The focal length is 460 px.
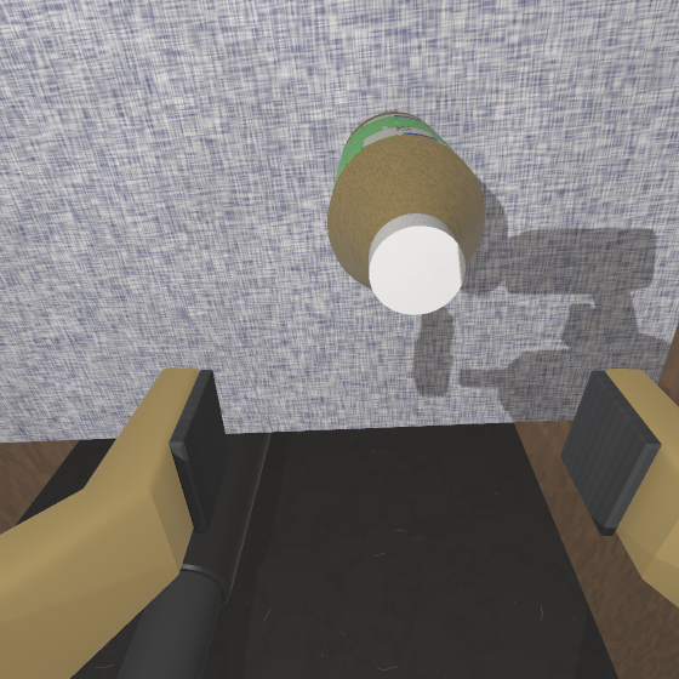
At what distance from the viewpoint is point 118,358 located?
1.203 feet

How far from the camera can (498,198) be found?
288mm

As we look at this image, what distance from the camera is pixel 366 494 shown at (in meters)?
0.70

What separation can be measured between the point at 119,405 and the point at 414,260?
1.110 feet

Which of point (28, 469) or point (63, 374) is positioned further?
point (28, 469)

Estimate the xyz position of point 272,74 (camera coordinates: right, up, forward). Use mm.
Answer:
(-38, 150, 259)

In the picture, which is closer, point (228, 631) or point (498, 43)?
point (498, 43)

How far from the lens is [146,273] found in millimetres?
327

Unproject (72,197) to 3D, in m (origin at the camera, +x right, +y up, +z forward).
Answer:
(-0.175, 0.093, 0.301)

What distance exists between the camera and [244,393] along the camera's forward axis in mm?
379

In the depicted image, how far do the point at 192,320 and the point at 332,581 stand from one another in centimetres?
42.1

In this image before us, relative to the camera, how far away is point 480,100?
0.26m

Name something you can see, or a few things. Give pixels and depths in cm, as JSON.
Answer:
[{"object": "bottle", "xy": [397, 189], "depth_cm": 15.8}]

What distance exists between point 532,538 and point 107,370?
1.849 ft

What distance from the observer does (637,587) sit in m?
1.74

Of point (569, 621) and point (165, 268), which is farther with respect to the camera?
point (569, 621)

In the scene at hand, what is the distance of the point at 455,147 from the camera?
0.27 meters

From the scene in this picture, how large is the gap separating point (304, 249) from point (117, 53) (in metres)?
0.15
